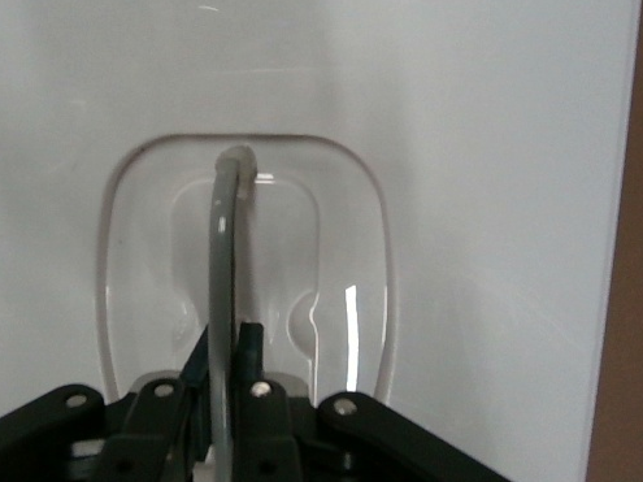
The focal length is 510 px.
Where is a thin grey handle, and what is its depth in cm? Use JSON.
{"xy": [222, 279], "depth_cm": 13.1}
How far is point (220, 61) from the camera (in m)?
0.176
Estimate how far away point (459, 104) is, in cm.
17.7
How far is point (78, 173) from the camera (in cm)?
18.6
